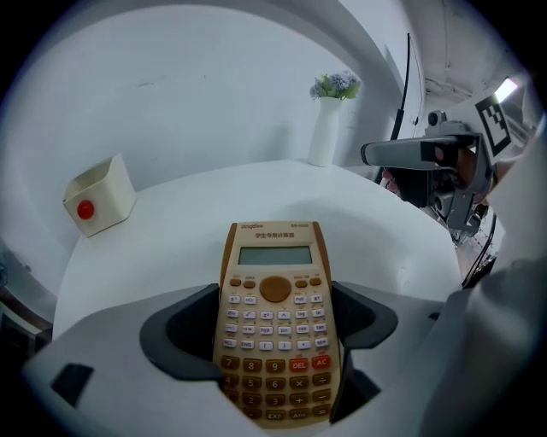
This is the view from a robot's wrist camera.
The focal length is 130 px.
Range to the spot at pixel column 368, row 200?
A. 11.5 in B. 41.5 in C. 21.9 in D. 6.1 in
A
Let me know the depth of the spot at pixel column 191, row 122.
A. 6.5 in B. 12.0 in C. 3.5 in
B
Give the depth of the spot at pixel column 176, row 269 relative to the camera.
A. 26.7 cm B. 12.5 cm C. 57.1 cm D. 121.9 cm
B
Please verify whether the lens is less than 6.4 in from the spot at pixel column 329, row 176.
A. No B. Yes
A
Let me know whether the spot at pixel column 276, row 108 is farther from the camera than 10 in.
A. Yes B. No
A
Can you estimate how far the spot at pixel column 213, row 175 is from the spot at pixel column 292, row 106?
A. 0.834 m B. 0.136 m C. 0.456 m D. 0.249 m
C
